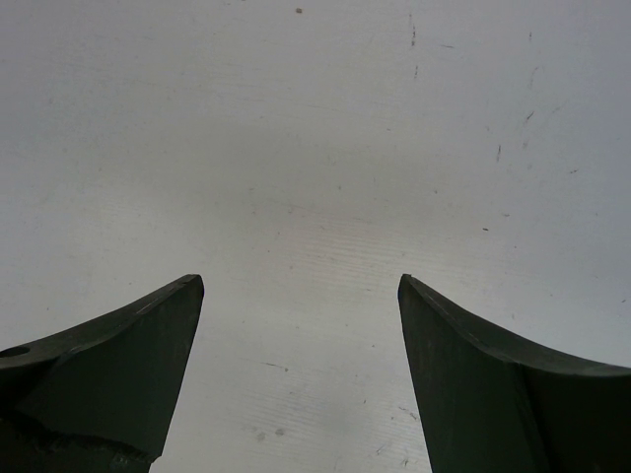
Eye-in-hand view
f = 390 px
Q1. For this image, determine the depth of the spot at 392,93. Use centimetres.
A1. Relative to the camera, the spot at 392,93 sits at a depth of 34.7 cm.

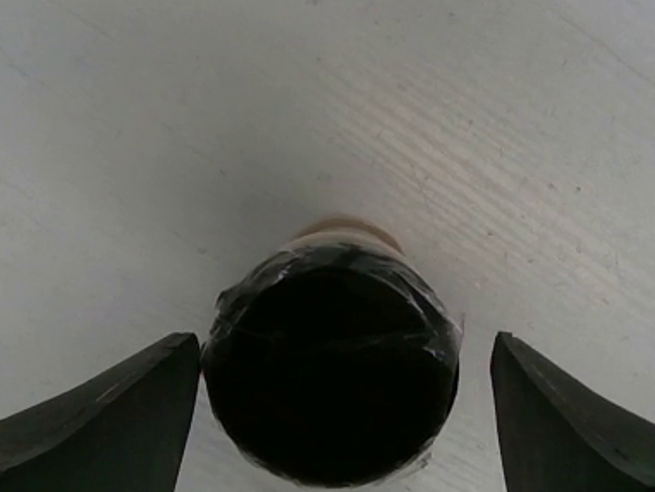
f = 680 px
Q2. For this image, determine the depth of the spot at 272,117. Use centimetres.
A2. Relative to the camera, the spot at 272,117 sits at a depth of 20.7 cm.

